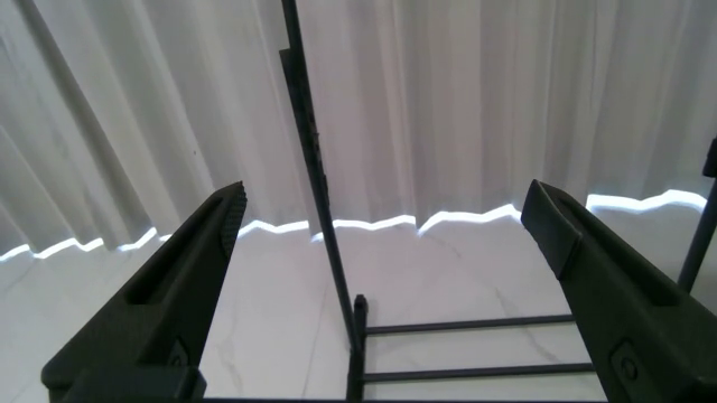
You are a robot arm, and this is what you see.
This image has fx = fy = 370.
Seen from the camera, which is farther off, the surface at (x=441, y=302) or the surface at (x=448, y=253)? The surface at (x=448, y=253).
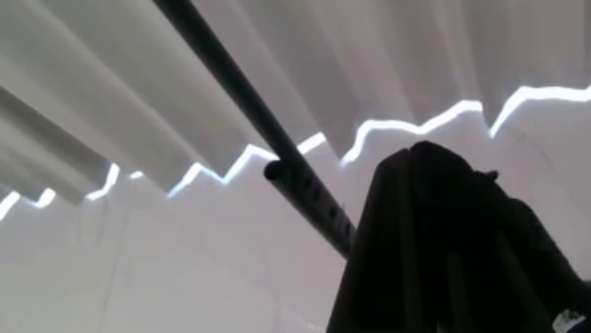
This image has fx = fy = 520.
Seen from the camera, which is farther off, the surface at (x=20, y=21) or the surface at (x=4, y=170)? The surface at (x=4, y=170).
